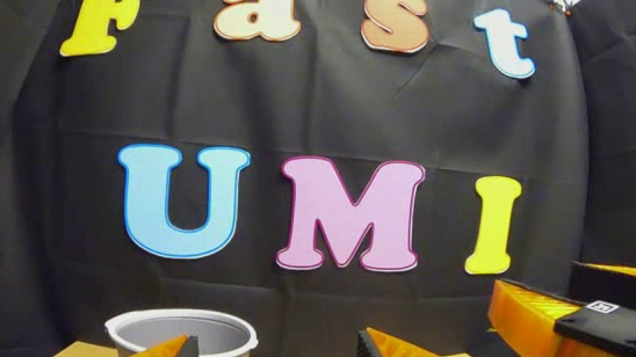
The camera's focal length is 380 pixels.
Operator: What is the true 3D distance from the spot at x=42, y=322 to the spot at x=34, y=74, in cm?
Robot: 82.6
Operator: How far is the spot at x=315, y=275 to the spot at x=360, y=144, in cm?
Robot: 37.9
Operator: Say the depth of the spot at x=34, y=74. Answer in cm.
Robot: 81.1
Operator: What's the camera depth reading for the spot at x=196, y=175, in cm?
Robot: 84.9
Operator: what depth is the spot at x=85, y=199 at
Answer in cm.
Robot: 80.9
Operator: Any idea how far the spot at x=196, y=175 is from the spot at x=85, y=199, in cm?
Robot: 31.1
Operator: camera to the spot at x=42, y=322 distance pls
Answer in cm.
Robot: 75.2
